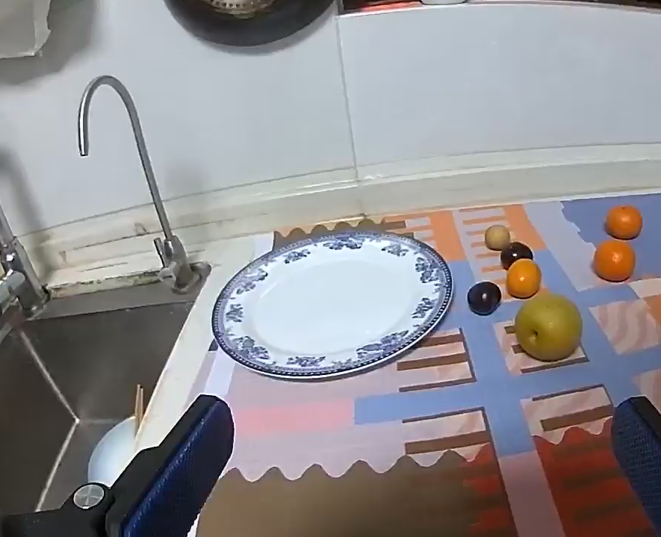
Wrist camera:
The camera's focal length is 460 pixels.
From the viewpoint of this photo, pixel (194, 113) is 530mm away.
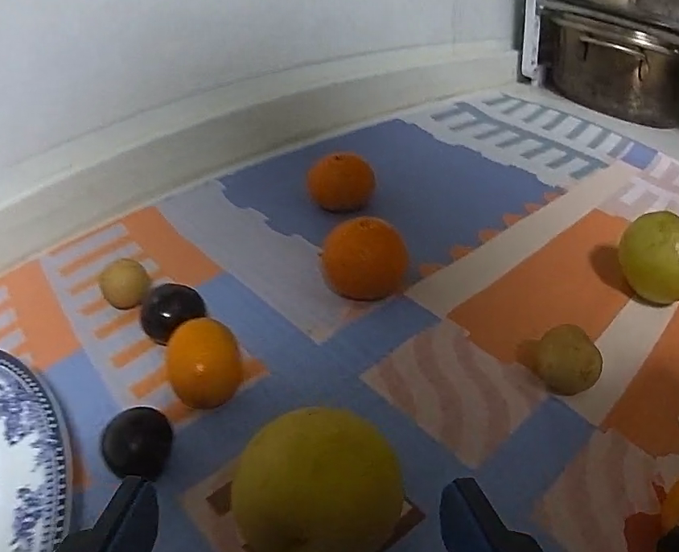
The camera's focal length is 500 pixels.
From the viewpoint of this photo, pixel (302, 175) is 355mm away.
